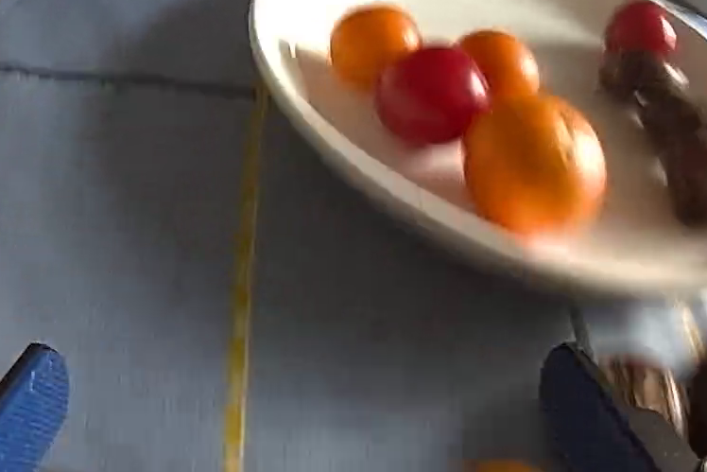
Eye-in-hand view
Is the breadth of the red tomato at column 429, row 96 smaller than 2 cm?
no

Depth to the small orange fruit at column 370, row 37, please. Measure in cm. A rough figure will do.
21

